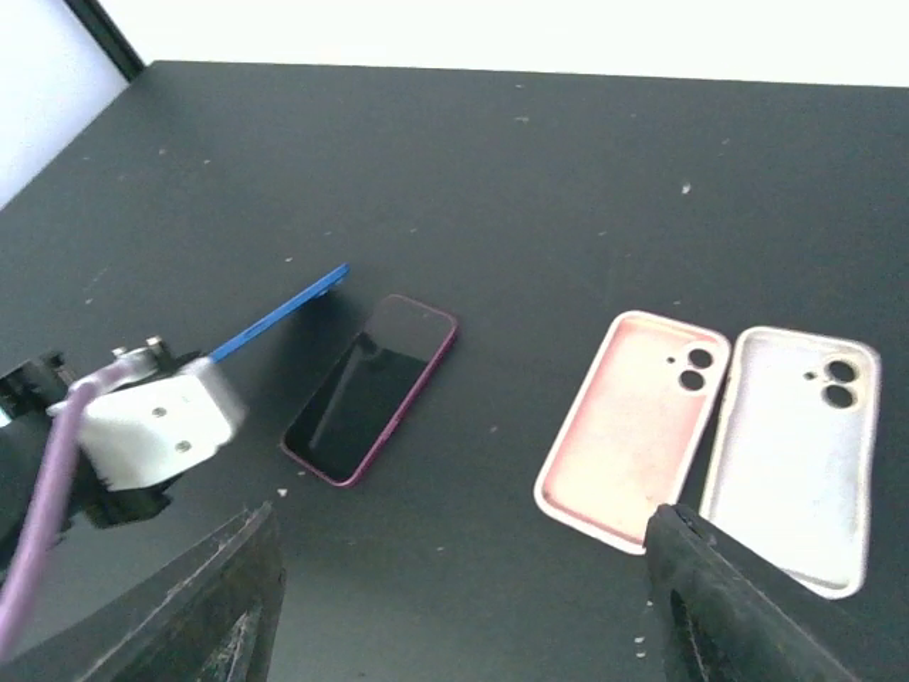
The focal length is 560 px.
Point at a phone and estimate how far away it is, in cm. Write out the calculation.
Pixel: (343, 426)
Edges: (311, 471), (427, 306)
Size in pixels = √((427 − 311)² + (471 − 306)²) = 202 px
True size ≈ 14.8 cm
Distance = focal length × true size ÷ size in pixels = 560 × 14.8 ÷ 202 = 41.0 cm
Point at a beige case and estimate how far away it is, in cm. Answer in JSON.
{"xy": [787, 490], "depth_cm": 30.3}
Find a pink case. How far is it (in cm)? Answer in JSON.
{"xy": [446, 344], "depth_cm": 40.8}
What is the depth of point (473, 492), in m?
0.353
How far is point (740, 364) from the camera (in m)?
0.347
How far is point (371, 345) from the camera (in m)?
0.425
